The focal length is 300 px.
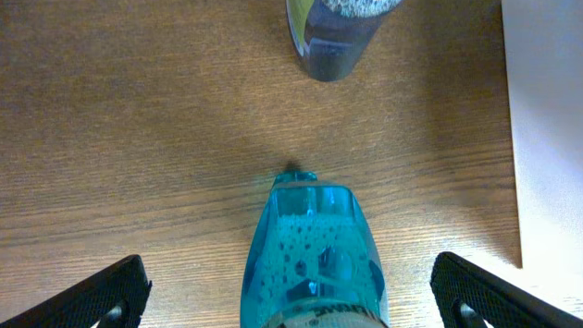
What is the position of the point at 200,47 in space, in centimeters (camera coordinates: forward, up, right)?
(20.6, 8.0, -6.2)

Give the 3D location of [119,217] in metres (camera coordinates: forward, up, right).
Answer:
(0.205, -0.037, -0.118)

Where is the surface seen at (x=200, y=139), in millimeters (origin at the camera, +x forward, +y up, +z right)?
(205, 16, -62)

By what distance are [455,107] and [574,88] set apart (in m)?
0.085

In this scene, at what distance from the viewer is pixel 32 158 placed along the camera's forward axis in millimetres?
206

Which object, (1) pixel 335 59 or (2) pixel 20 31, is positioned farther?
(2) pixel 20 31

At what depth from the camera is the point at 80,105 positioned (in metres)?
0.206

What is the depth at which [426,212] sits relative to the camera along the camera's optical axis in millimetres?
205

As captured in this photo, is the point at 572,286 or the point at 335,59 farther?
the point at 572,286

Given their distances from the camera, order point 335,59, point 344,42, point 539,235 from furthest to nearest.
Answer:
point 539,235
point 335,59
point 344,42

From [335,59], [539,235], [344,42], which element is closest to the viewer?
[344,42]

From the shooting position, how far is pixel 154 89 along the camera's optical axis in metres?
0.206

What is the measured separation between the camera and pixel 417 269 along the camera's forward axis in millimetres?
205

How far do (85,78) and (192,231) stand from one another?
129 mm

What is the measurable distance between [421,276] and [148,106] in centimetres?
22.1

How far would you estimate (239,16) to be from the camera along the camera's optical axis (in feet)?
0.675

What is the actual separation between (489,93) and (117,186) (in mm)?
264

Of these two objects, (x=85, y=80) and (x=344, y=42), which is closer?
(x=344, y=42)

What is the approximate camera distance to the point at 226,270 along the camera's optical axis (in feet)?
0.673

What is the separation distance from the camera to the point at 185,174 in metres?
0.205

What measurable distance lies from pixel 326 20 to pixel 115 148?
166 mm

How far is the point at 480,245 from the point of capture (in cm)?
20.5
